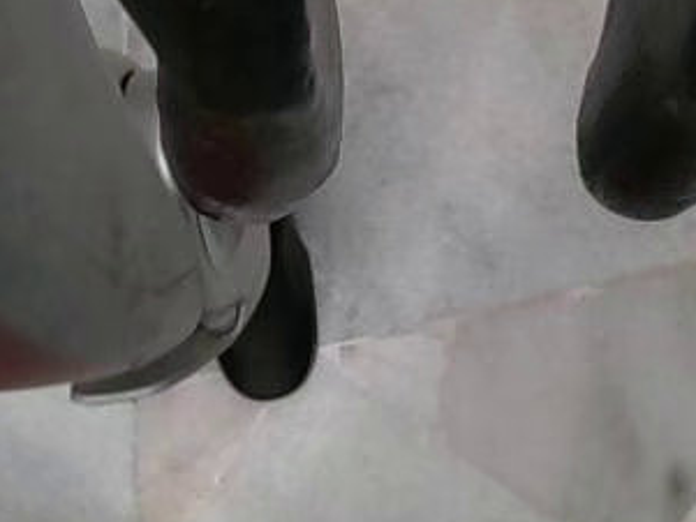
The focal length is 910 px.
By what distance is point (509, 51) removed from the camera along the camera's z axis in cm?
61.3

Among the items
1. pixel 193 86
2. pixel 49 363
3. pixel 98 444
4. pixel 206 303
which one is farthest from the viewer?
pixel 98 444

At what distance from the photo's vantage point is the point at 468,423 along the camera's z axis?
2.004ft

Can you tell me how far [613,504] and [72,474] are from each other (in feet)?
1.16

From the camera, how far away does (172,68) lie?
2.76 inches

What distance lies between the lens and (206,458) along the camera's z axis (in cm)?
60.9

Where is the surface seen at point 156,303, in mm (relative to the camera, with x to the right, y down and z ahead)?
(-48, 10, 232)

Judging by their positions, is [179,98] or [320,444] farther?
[320,444]

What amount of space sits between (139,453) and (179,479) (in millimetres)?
30

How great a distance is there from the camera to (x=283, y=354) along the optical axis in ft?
1.91

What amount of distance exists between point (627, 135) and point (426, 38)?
1.788ft

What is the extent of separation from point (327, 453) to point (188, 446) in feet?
0.30

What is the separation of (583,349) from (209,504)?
0.871 feet

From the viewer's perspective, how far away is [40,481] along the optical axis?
0.61m

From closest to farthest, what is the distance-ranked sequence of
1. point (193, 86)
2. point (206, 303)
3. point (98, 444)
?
1. point (193, 86)
2. point (206, 303)
3. point (98, 444)

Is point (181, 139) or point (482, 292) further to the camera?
point (482, 292)

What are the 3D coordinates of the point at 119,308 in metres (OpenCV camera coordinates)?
(-0.050, 0.010, 0.203)

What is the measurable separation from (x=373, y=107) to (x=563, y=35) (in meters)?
0.14

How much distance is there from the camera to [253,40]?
0.07 m

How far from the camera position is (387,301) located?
2.007 feet

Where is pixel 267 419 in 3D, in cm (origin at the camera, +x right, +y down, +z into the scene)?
(-5.3, 10.3, 61.1)

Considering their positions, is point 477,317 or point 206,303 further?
point 477,317

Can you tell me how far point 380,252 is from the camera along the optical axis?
0.61 meters
